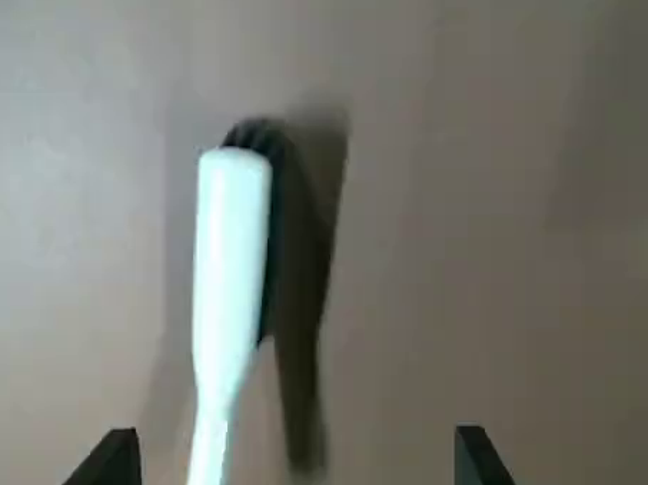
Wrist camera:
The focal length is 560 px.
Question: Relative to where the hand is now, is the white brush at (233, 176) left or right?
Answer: left

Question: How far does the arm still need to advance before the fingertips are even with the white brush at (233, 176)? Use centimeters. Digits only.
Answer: 13.8

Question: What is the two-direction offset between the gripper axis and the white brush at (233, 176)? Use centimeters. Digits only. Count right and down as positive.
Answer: (-4.2, -7.2)

